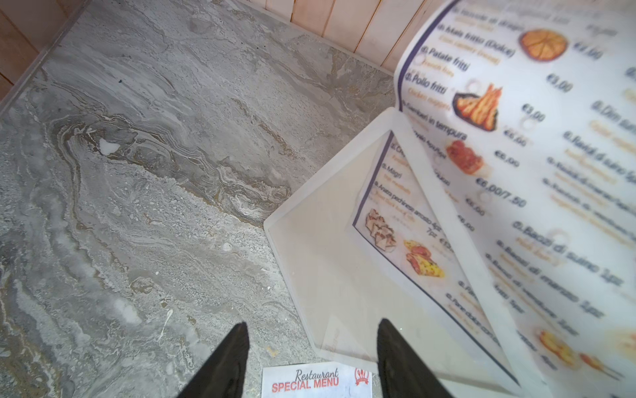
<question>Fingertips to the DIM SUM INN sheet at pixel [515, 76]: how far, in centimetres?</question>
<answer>Approximately 12.7 centimetres</answer>
